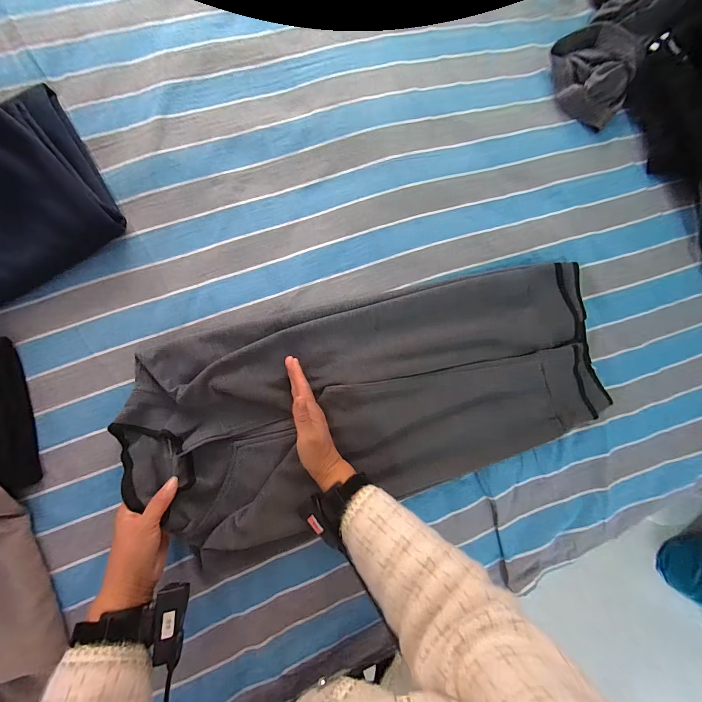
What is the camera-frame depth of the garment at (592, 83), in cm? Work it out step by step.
Edges: (597, 22), (597, 132)
Physical size across the line of sight ≈ 19.8 cm
Apparent size = 132 - 22 = 110 px
Focal length ≈ 330 px
Depth = focal length × physical size / apparent size = 330 × 19.8 / 110 = 59.4 cm
